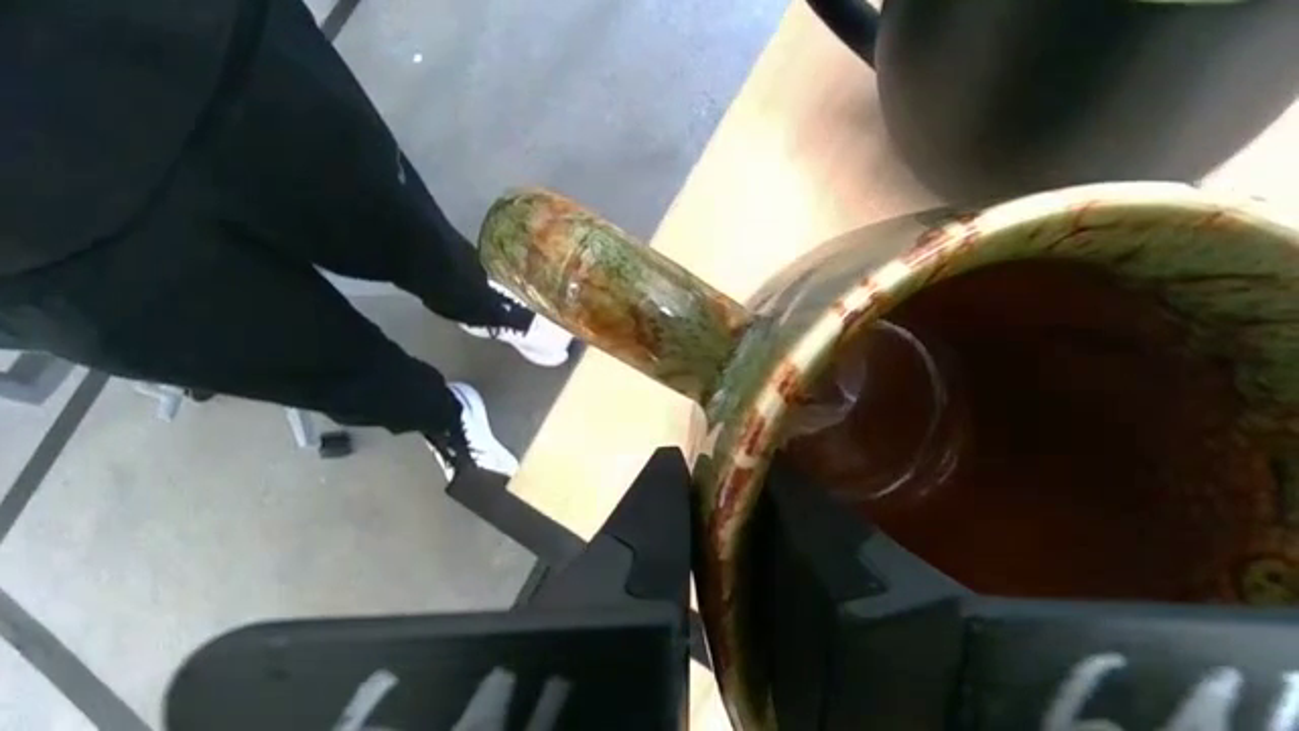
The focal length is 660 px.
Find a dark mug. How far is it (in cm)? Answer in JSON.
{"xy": [1062, 92], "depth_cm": 14.0}
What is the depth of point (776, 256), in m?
0.228
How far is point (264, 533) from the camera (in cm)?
122.5
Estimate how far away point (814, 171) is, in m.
0.233
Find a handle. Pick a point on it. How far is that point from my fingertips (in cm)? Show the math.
Where the fingertips would meet: at (723, 481), depth ≈ 10.9 cm
Handle: at (583, 273), depth ≈ 10.4 cm
Forward = object depth − fingertip depth = 10.4 − 10.9 = -0.5 cm
Right of the fingertips ≈ -2.2 cm
Down from the fingertips ≈ -3.3 cm
Distance = √(forward² + right² + down²) = √((-0.5)² + (-2.2)² + (-3.3)²) = 4.0 cm
